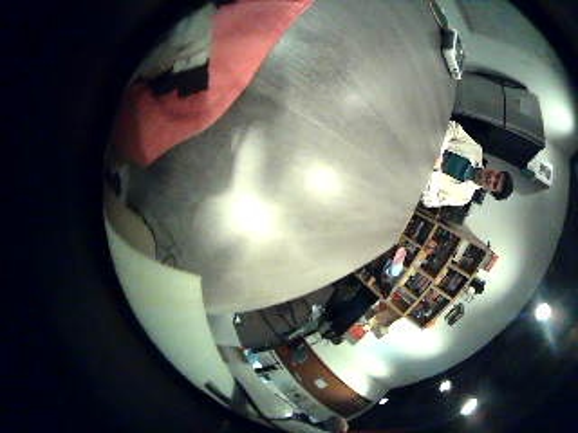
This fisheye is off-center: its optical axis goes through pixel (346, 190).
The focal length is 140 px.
<question>Of the surface at (385,202) and the surface at (410,262), which lies nearer to the camera?
A. the surface at (410,262) B. the surface at (385,202)</question>
<answer>B</answer>
<question>Which one is less deep in the scene, the surface at (344,284) or the surface at (224,193)?
A. the surface at (344,284) B. the surface at (224,193)</question>
<answer>B</answer>
<question>Could you estimate how far the surface at (376,293) is from the camera?
A. 184.2 cm B. 395.5 cm C. 269.9 cm</question>
<answer>A</answer>
<question>Guess how far the surface at (405,91) is from the lens.
A. 18.9 cm B. 13.3 cm</question>
<answer>A</answer>
